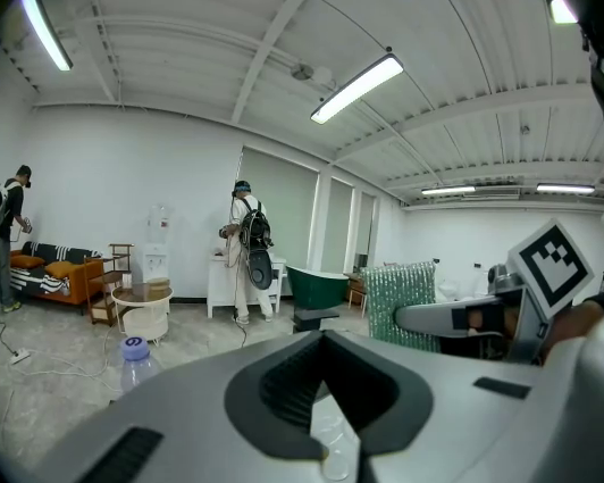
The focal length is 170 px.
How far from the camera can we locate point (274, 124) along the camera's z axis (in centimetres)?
247.1

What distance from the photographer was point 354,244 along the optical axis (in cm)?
383.3

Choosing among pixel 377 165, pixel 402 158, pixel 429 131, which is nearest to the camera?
pixel 429 131

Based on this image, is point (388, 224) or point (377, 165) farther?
point (388, 224)

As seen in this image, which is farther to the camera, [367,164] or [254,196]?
[367,164]

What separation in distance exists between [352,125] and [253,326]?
3100 mm

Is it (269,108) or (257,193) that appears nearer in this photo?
(269,108)

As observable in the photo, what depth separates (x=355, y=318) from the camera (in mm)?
2356

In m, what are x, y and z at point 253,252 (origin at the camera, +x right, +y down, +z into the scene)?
(-0.539, 0.125, 1.891)

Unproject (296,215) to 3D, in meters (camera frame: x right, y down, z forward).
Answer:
(-0.098, -0.489, 3.184)

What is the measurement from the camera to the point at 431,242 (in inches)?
159.28

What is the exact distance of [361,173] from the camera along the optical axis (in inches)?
135.60

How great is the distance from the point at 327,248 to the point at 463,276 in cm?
365.6

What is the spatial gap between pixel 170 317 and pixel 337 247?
318.3 centimetres

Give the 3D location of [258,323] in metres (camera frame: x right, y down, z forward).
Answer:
(-0.566, 1.025, 2.019)

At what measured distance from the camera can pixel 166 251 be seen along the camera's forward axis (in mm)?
1801

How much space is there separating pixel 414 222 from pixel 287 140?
13.985ft

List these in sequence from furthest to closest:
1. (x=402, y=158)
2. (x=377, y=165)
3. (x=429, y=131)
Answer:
(x=377, y=165) → (x=402, y=158) → (x=429, y=131)

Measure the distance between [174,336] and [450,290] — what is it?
16.858ft

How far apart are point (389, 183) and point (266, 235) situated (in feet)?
11.284

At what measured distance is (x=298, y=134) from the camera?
271.2cm

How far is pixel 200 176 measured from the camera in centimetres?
230.6

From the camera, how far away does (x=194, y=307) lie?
83.68 inches
